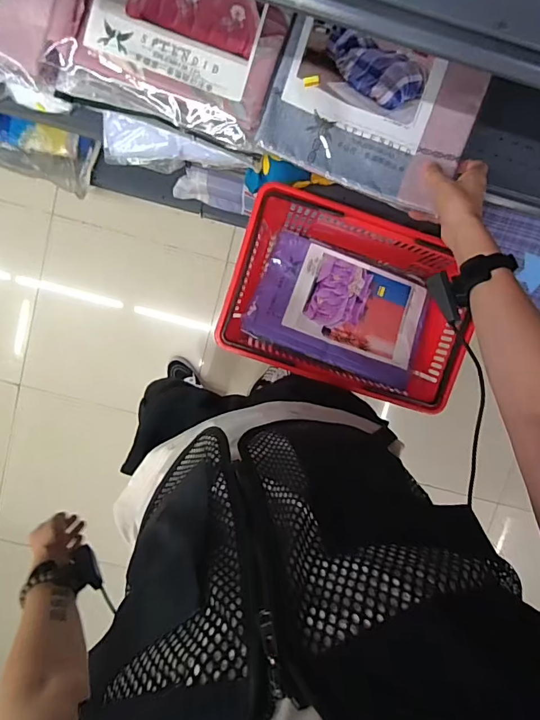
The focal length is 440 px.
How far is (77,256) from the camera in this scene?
1.60 metres

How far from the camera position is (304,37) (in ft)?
1.93

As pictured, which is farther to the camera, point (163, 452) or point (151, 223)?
point (151, 223)

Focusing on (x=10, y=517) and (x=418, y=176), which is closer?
(x=418, y=176)

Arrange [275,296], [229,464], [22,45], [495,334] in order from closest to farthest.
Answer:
1. [229,464]
2. [495,334]
3. [22,45]
4. [275,296]

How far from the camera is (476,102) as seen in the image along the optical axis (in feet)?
2.05

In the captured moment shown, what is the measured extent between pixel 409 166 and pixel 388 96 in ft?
0.33

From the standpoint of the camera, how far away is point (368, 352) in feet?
3.10

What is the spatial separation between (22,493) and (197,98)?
1.60m

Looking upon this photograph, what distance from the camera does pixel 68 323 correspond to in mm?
1589

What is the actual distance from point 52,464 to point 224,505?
153.9cm

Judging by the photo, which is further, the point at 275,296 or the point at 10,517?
the point at 10,517

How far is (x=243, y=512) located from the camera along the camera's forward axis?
1.175 ft

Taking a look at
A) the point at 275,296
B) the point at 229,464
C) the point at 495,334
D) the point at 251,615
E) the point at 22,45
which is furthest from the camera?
the point at 275,296

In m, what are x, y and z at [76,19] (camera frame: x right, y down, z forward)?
(-0.245, -0.432, 0.561)

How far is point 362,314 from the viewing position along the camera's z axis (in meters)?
0.99

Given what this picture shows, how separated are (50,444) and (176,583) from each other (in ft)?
5.12

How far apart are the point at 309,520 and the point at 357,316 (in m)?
0.71

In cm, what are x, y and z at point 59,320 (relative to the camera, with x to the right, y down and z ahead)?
(-75.5, -14.2, 159.1)

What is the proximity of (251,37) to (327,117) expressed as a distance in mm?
139

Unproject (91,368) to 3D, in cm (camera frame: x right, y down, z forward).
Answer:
(-65.9, 3.0, 163.5)

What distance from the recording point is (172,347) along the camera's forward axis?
5.245 ft

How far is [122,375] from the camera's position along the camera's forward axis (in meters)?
1.65
